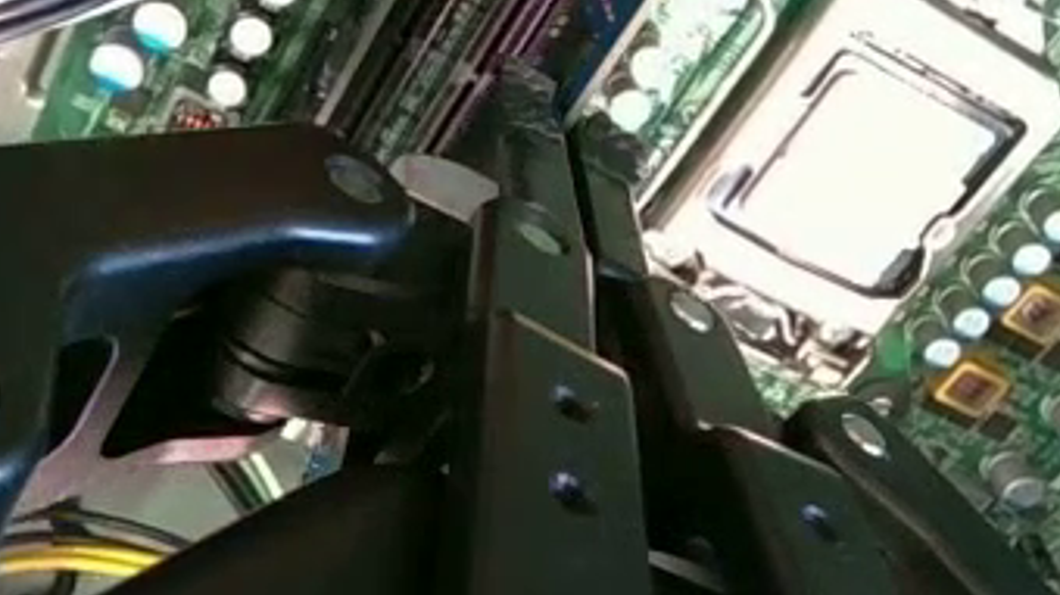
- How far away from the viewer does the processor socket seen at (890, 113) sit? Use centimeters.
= 19.0
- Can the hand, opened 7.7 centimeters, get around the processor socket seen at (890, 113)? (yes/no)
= yes
